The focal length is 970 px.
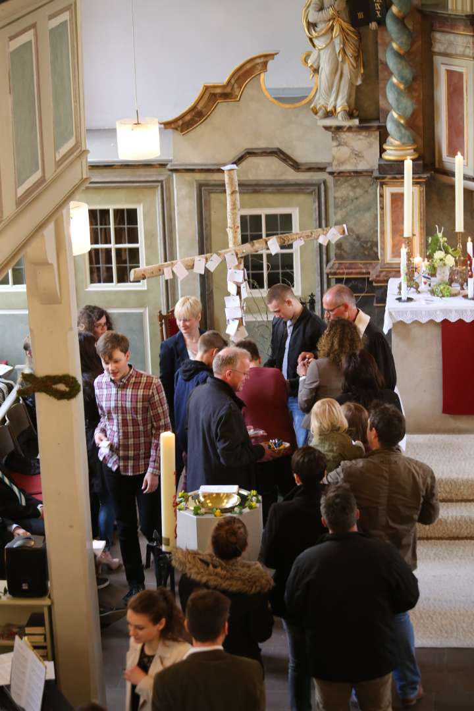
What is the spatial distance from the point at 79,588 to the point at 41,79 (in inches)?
91.0

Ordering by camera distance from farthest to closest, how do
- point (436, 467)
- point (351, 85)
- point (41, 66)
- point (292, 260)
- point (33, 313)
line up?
point (292, 260)
point (351, 85)
point (436, 467)
point (33, 313)
point (41, 66)

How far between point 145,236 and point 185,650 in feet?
31.5

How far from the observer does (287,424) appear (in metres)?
6.24

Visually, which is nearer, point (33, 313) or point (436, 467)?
point (33, 313)

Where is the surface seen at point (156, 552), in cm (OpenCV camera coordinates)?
(-37, 90, 443)

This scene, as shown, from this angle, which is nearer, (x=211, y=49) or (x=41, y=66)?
(x=41, y=66)

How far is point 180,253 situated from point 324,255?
1.83 m

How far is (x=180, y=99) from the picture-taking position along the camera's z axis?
14.8m

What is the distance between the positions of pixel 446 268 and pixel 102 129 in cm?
831

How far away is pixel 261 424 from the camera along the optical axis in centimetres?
619

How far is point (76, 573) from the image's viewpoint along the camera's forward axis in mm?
4535

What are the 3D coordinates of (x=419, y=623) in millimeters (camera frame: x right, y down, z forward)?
(1018, 1492, 5398)

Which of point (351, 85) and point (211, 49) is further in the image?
point (211, 49)

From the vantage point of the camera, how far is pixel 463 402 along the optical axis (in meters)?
7.32

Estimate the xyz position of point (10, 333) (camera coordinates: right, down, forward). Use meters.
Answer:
(-2.94, -0.29, 12.56)

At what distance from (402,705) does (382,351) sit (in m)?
2.39

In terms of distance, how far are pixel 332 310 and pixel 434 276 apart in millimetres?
2044

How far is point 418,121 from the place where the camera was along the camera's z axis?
10.4 meters

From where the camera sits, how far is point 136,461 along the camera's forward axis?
5637mm

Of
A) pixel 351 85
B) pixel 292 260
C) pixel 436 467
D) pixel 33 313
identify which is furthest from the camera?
pixel 292 260

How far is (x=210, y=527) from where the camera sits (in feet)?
16.0

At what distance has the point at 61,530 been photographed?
4531mm
